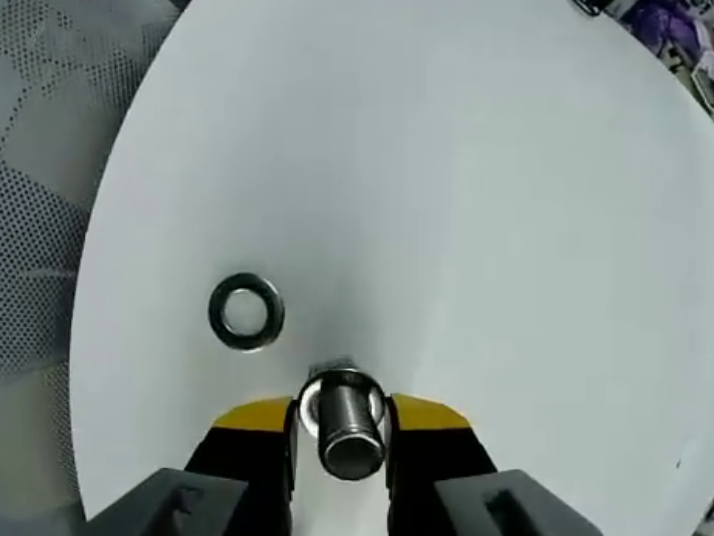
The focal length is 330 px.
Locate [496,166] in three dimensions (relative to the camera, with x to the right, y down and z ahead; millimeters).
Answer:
(79, -56, 166)

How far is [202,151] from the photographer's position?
148 mm

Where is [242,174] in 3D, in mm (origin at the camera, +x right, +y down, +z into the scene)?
(-56, -46, 150)

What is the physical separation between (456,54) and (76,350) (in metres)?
0.294

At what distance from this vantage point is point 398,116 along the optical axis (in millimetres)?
161

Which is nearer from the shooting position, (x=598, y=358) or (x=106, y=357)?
(x=106, y=357)

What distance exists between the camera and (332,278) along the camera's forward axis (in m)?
0.152

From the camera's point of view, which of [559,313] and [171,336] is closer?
[171,336]

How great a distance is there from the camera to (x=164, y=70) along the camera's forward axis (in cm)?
14.7

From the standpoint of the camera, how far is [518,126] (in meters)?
0.170

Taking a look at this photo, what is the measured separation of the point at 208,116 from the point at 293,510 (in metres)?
0.222

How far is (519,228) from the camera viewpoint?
6.52 inches

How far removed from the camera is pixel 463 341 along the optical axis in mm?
158

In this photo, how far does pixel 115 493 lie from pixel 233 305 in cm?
16.3

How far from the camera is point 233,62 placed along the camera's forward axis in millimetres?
152

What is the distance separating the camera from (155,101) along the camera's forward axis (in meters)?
0.146

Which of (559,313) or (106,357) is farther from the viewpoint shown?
(559,313)

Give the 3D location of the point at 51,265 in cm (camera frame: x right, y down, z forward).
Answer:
(-18.8, 0.1, 13.7)

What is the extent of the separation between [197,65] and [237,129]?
5.8cm

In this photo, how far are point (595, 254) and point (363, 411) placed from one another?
0.177 meters

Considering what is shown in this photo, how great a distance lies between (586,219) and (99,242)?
29.2cm
